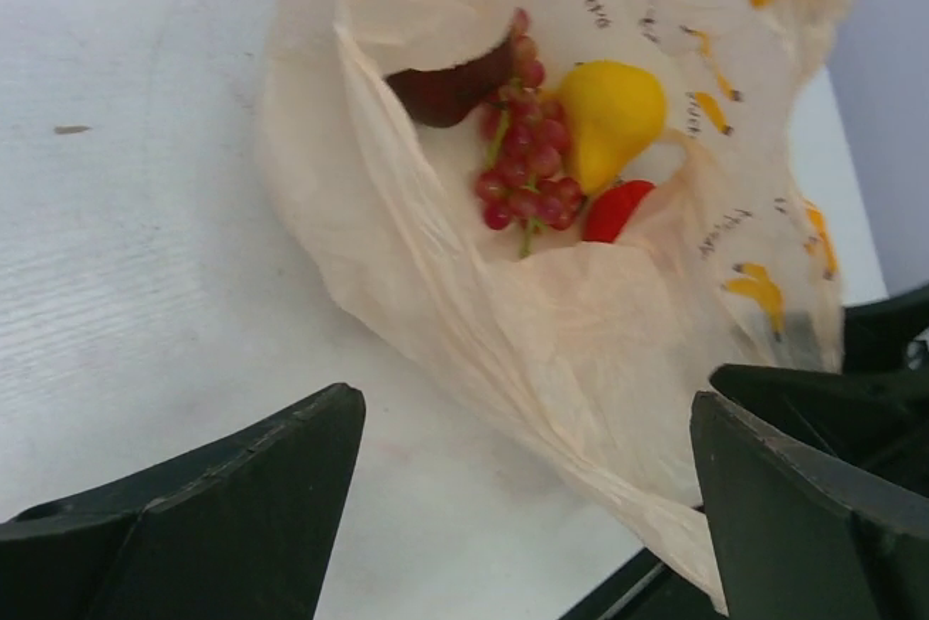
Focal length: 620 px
Do you see a yellow fruit anywhere? True or false?
true
Point to a dark red fruit.
443,90
